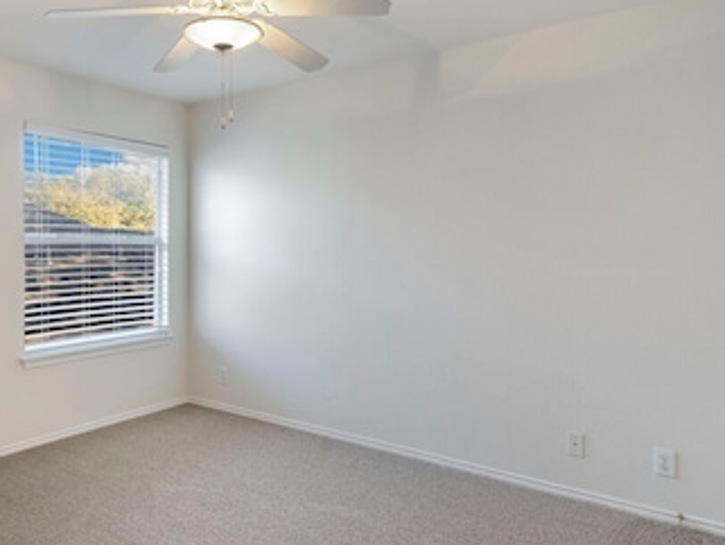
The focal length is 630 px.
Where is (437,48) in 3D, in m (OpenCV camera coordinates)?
(0.40, -1.30, 3.66)

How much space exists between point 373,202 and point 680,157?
163 cm

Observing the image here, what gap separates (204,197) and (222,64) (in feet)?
4.07

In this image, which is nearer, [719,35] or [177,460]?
[719,35]

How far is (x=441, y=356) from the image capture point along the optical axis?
382cm

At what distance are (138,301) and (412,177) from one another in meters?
2.24

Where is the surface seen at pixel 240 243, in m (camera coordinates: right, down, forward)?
(-0.92, -0.22, 4.57)

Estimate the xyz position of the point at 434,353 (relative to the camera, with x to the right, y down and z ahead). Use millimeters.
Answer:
(391, 467, 3839)

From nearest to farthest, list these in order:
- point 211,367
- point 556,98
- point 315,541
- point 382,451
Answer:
point 315,541 < point 556,98 < point 382,451 < point 211,367

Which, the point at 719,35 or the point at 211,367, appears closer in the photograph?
the point at 719,35

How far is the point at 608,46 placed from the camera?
3256mm

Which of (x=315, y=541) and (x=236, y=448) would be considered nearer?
(x=315, y=541)

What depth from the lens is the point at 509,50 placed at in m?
3.50

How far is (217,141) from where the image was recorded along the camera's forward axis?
15.1 feet

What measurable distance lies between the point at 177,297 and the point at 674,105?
136 inches

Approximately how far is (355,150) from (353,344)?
125cm

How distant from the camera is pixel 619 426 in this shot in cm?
336

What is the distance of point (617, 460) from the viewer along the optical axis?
3.37m

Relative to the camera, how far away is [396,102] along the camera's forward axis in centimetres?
387

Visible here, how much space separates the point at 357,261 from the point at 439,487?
1397 mm

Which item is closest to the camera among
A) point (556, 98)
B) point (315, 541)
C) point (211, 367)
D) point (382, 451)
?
point (315, 541)

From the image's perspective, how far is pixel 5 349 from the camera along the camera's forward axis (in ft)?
11.7

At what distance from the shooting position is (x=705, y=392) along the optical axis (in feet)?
10.4
